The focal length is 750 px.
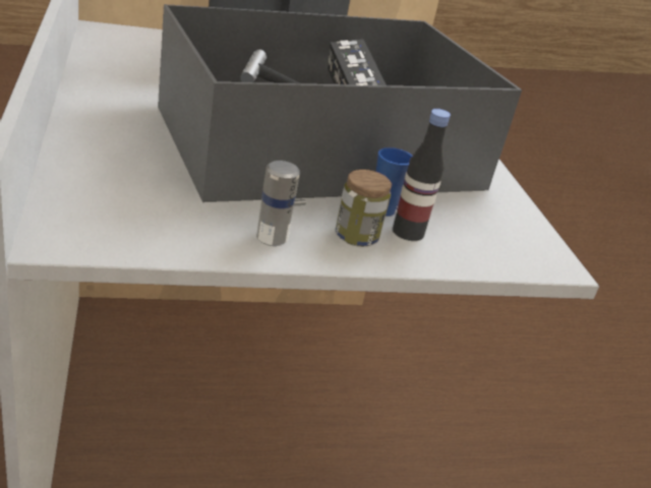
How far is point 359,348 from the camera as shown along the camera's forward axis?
8.163 feet

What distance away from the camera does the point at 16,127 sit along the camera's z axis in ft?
3.600

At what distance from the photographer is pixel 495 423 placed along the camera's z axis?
2300 mm

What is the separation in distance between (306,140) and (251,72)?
219mm

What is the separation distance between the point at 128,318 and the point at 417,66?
49.40 inches

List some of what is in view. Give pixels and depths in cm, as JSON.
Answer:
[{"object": "can", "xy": [278, 202], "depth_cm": 117.9}, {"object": "bottle", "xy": [422, 181], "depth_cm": 125.6}, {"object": "jar", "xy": [363, 207], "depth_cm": 122.6}]

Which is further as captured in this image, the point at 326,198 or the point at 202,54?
the point at 202,54

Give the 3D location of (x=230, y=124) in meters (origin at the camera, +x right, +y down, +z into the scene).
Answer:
(-0.157, -0.197, 1.240)

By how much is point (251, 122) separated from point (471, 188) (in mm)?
506

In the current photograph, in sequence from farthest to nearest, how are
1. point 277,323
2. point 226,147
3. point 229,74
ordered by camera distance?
point 277,323 > point 229,74 > point 226,147

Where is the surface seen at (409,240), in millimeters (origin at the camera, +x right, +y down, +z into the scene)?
(147, -6, 1317)

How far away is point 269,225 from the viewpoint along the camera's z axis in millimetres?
1203

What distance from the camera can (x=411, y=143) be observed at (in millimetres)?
1402

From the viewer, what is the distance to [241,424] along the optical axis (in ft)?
6.947

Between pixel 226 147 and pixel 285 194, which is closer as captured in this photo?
pixel 285 194

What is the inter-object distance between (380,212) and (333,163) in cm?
17.1

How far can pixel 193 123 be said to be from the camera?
1327mm

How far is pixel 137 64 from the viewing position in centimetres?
178.8
